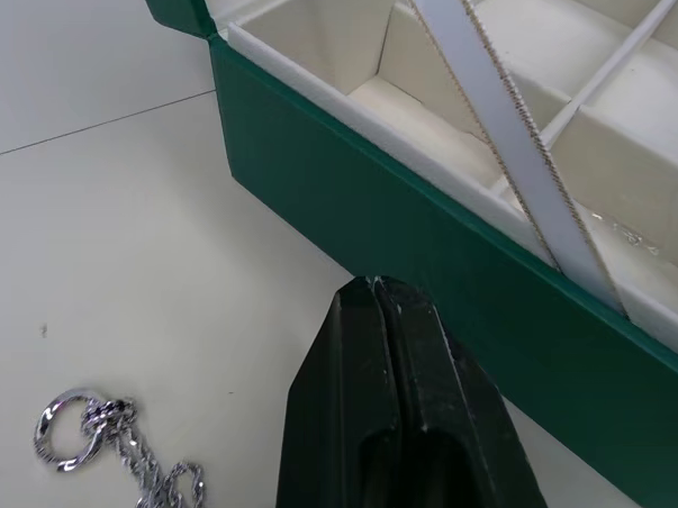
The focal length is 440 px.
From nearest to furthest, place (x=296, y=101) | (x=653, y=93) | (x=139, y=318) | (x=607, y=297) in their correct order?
(x=607, y=297), (x=296, y=101), (x=139, y=318), (x=653, y=93)

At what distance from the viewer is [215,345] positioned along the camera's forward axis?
14.4cm

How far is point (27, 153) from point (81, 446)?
0.406 feet

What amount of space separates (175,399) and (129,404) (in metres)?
0.013

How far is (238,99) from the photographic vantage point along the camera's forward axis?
0.134m

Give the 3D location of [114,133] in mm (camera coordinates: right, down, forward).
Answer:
(-98, -52, 189)

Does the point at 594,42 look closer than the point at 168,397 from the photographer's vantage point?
No

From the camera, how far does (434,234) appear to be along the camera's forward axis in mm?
112

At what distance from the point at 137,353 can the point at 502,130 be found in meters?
0.125

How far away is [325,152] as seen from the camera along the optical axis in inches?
4.77

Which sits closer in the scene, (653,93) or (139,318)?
(139,318)

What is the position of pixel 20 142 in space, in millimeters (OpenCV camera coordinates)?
(-133, -47, 182)

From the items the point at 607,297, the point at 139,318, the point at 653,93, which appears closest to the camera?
the point at 607,297

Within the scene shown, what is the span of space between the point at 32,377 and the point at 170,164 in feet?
0.301

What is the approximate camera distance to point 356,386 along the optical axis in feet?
0.200

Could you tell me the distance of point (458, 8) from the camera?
7.5 centimetres

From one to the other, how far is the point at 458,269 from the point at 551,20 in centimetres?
20.2

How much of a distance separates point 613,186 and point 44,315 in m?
0.210

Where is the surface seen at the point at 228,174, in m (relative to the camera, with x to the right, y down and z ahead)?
(-0.045, -0.032, 0.179)

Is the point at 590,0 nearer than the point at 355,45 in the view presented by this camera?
No

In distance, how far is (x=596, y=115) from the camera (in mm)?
156

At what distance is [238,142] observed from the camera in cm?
15.0

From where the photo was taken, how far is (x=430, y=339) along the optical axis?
6.8cm
